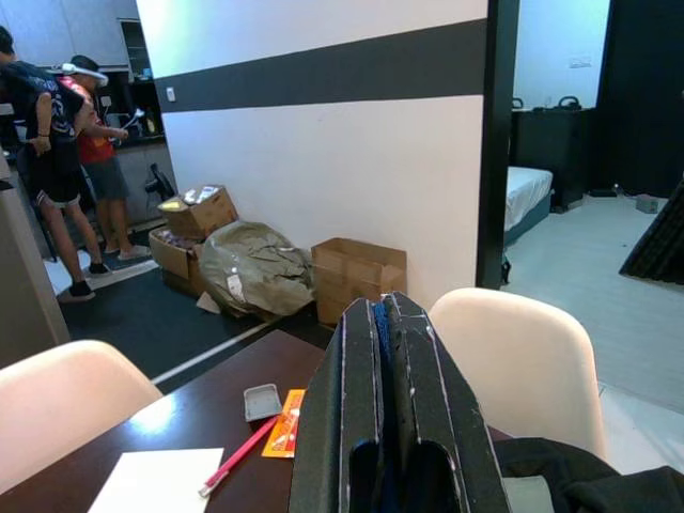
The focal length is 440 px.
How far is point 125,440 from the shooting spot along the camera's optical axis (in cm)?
60.0

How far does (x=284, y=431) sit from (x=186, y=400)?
18.6 cm

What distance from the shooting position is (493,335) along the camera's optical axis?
0.726 meters

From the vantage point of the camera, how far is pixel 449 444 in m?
0.065

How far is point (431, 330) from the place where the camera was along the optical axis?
3.51 inches

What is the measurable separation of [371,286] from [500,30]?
1.017 meters

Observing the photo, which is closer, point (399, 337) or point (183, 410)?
point (399, 337)

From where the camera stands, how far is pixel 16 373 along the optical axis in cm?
67.8

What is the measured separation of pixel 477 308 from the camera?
0.748m

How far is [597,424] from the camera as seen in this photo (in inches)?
24.26

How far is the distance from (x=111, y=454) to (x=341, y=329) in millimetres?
633

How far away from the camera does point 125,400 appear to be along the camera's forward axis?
2.432ft

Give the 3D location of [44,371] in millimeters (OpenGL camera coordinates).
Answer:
(-486, -187, -697)

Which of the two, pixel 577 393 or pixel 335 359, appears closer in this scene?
pixel 335 359

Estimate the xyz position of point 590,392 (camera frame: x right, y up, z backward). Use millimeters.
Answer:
(354, -199, -626)

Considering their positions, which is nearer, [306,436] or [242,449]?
[306,436]

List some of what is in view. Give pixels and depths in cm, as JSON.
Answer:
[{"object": "red pen", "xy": [238, 455], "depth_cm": 54.7}]

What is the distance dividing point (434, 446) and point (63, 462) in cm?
68.8
